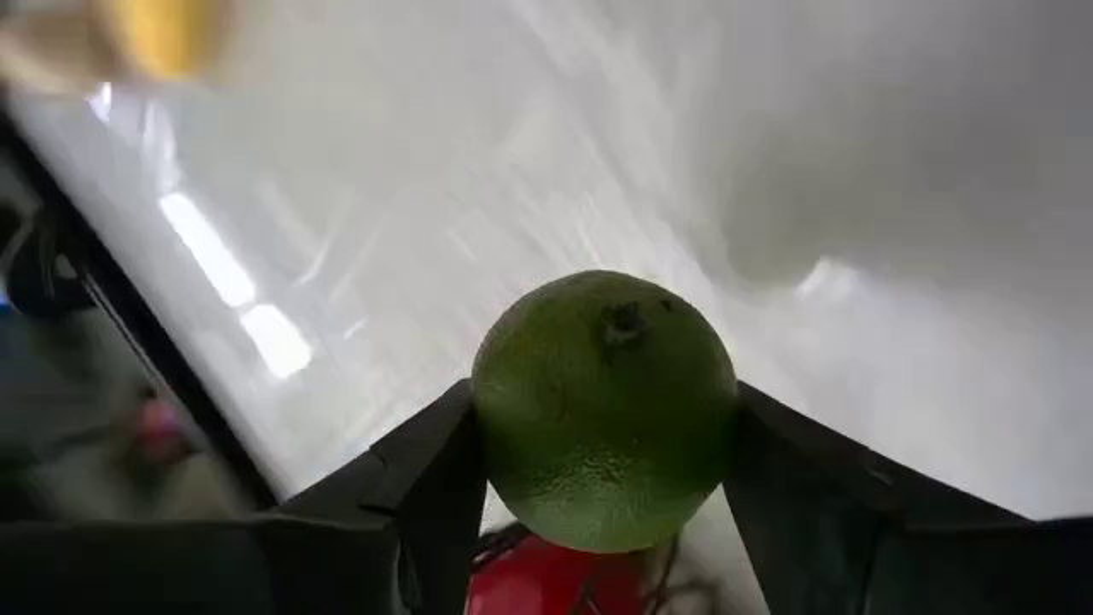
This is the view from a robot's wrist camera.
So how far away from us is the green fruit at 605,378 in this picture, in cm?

8.2 cm

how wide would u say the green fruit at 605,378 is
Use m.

0.042 m

